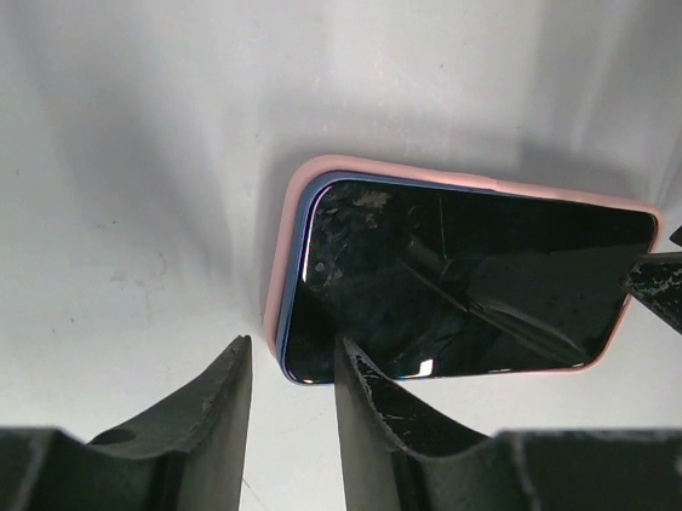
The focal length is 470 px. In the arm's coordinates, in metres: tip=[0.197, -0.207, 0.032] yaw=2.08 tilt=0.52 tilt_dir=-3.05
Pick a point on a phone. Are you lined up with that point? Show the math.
Phone: at (452, 275)
Where the gripper would land: (284, 333)
Gap right in the image: about 0.059 m
Gap up in the image: about 0.016 m
Image right, in the arm's axes = (cos(yaw), sin(yaw)) = (cos(2.08), sin(2.08)) = (-0.487, 0.873)
Image up, in the arm's axes = (-sin(yaw), cos(yaw)) = (-0.873, -0.487)
Move = gap right * image right + gap up * image up = 0.059 * (-0.487, 0.873) + 0.016 * (-0.873, -0.487) = (-0.043, 0.044) m
New position = tip + move = (0.197, -0.207) + (-0.043, 0.044) = (0.154, -0.163) m
Distance to move = sqrt((-0.043)^2 + 0.044^2) = 0.062 m
Lined up (within 0.02 m)? 0.062 >= 0.02, so no
